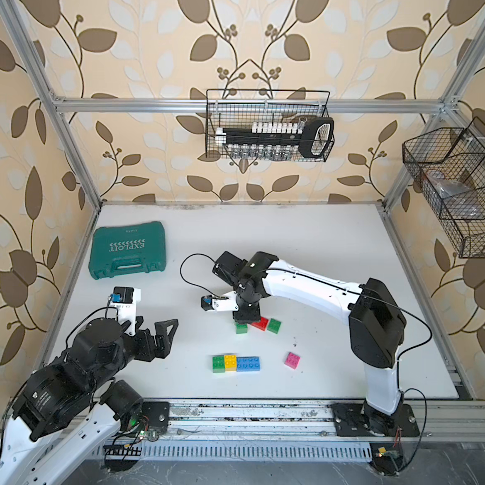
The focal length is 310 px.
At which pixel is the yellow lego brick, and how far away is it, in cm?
(230, 360), 81.6 cm
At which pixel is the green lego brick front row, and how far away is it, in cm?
(218, 362), 81.4 cm
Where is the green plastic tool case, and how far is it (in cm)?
(141, 248), 103.2 cm
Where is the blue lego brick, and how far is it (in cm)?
(242, 363), 83.0 cm
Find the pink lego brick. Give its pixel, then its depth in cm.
(292, 360), 83.0 cm
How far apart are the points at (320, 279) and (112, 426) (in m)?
0.512
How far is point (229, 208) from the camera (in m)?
1.224
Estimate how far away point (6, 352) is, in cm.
76.5
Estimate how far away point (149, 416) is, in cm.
75.4
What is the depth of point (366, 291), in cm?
51.7
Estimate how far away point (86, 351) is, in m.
0.461
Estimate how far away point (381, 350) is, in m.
0.482
